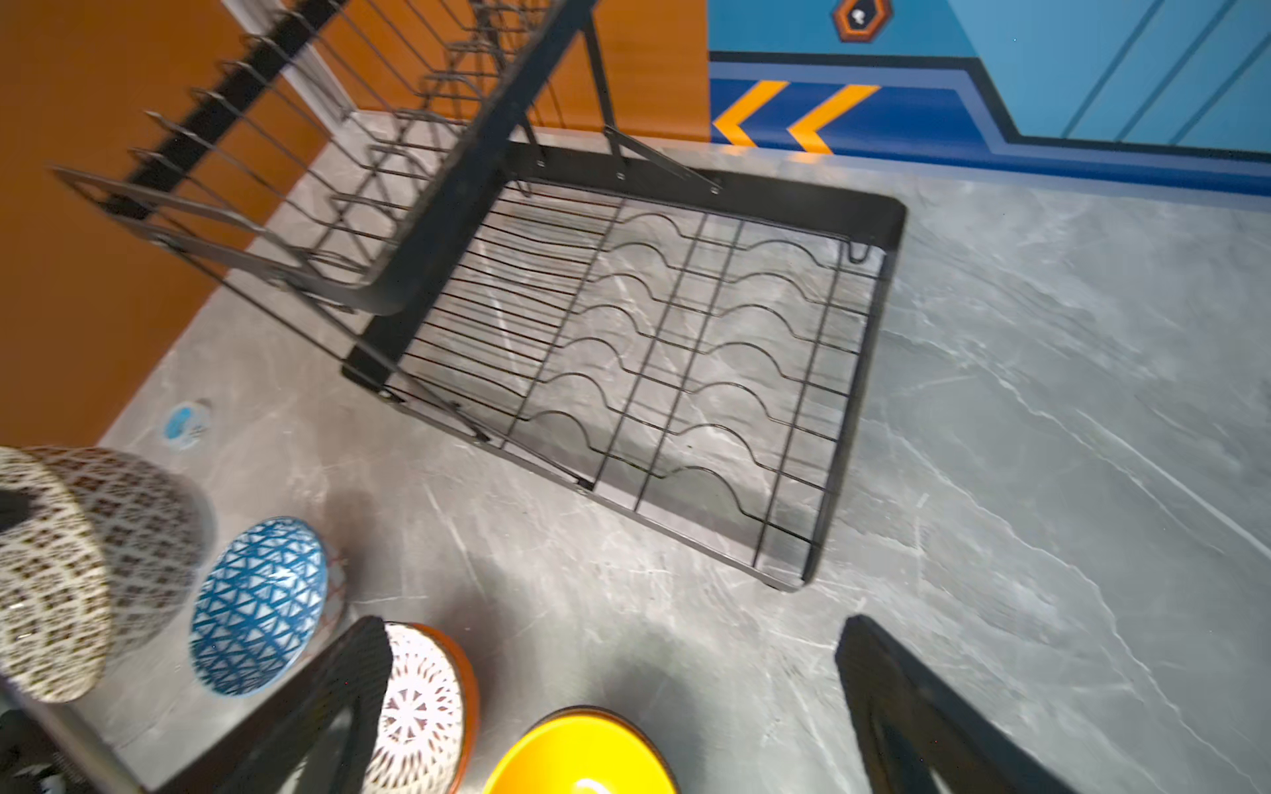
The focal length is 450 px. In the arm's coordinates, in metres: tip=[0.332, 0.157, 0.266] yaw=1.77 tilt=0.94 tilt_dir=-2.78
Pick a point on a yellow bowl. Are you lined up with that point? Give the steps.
Yellow bowl: pixel (584, 751)
Spot straight below the gripper: (698, 631)
Gap right in the picture ≈ -0.065 m
Gap up in the picture ≈ -0.058 m
Picture right, in the arm's axes = (cos(yaw), sin(yaw)) = (cos(1.77), sin(1.77)) = (-0.198, 0.980)
Picture up, in the arm's axes = (-sin(yaw), cos(yaw)) = (-0.980, -0.198)
Move = gap right × picture right + gap up × picture up = -0.065 × (-0.198, 0.980) + (-0.058) × (-0.980, -0.198) = (0.070, -0.052) m
New position = tip + move = (0.332, 0.157) + (0.070, -0.052) = (0.402, 0.105) m
Distance to move = √(0.070² + (-0.052)²) = 0.087 m
Lined up (within 0.02 m)? 0.087 ≥ 0.02, so no
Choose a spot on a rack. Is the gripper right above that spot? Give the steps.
Rack: pixel (619, 312)
Spot straight below the gripper: (698, 631)
Gap right in the picture ≈ -0.058 m
Gap up in the picture ≈ 0.257 m
Picture right, in the arm's axes = (cos(yaw), sin(yaw)) = (cos(1.77), sin(1.77)) = (-0.198, 0.980)
Picture up, in the arm's axes = (-sin(yaw), cos(yaw)) = (-0.980, -0.198)
Move = gap right × picture right + gap up × picture up = -0.058 × (-0.198, 0.980) + 0.257 × (-0.980, -0.198) = (-0.240, -0.108) m
New position = tip + move = (0.332, 0.157) + (-0.240, -0.108) = (0.092, 0.049) m
Distance to move = √((-0.240)² + (-0.108)²) = 0.263 m
Lined up (within 0.02 m)? 0.263 ≥ 0.02, so no
